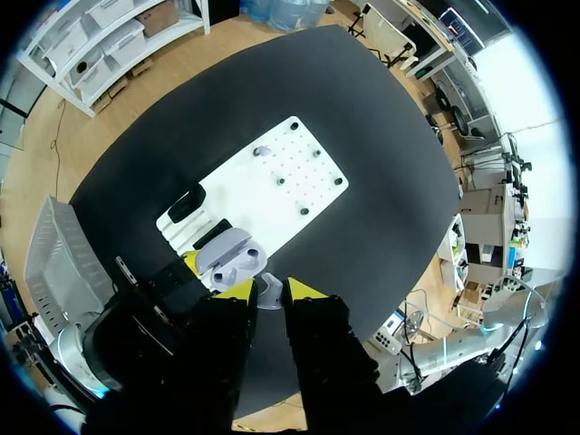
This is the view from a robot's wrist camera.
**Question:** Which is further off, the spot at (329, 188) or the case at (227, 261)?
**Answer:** spot at (329, 188)

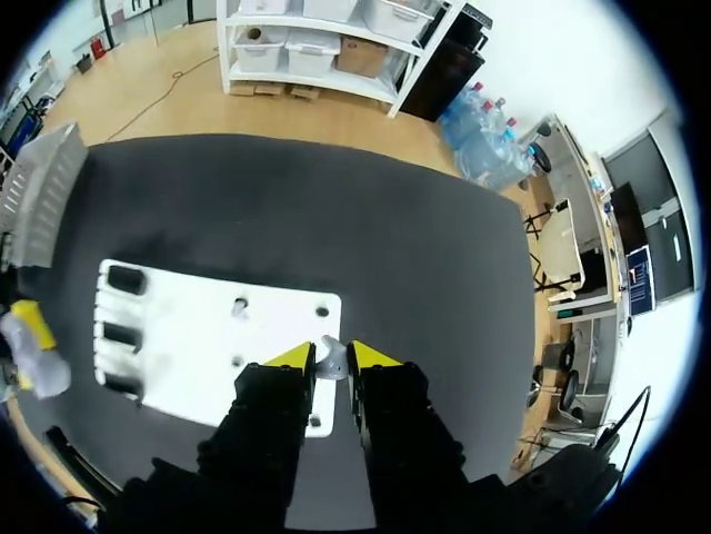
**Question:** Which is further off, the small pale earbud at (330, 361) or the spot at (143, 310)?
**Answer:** spot at (143, 310)

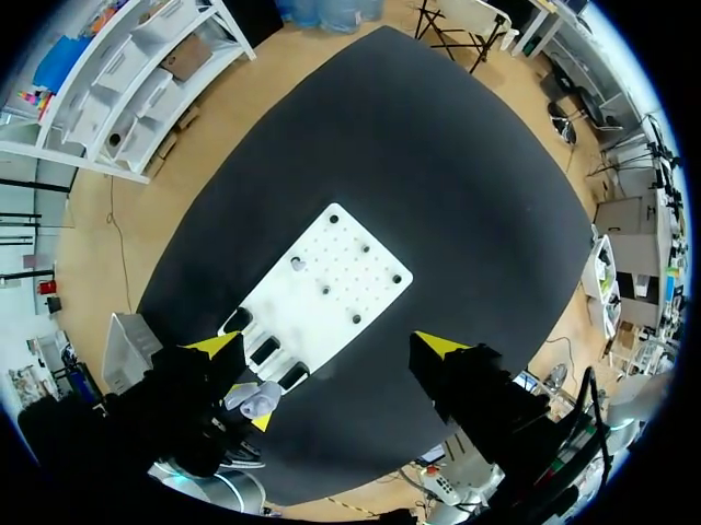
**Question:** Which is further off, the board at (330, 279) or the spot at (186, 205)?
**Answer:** spot at (186, 205)

